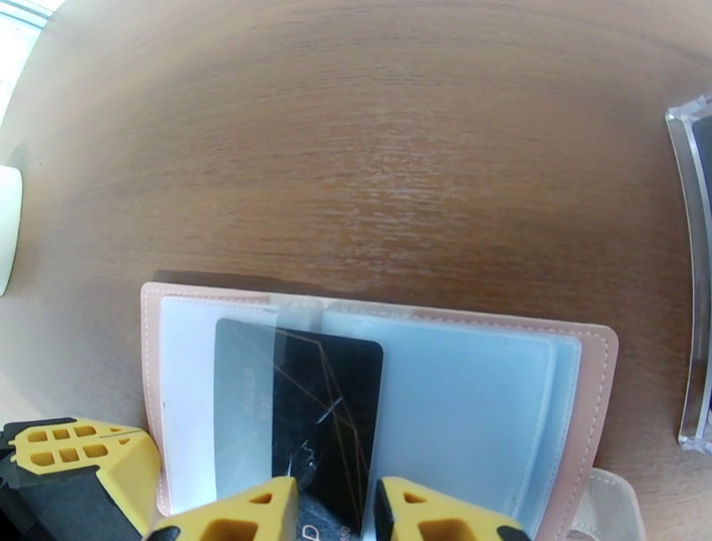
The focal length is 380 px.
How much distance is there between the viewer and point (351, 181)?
0.107 meters

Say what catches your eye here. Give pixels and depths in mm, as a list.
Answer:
- pale pink folding card holder [599,399]: 84 mm

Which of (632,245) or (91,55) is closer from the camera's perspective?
(632,245)

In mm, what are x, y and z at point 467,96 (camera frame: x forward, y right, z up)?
(96, 35, 59)

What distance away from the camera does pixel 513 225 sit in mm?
93

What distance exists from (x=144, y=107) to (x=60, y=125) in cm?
11.4

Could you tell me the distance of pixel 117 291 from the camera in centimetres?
14.2

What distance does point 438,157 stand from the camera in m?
0.099

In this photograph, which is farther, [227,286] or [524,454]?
[227,286]

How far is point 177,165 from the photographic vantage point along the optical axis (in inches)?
5.12

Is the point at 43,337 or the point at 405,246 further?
the point at 43,337

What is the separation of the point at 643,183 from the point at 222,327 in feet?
0.458

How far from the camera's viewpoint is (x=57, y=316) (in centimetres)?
16.4

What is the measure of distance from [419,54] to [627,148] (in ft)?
0.234

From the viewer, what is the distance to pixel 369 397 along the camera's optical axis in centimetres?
9.8

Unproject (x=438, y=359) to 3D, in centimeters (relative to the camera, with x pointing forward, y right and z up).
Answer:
(9.6, 2.3, -1.7)

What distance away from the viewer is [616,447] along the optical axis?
0.082 meters
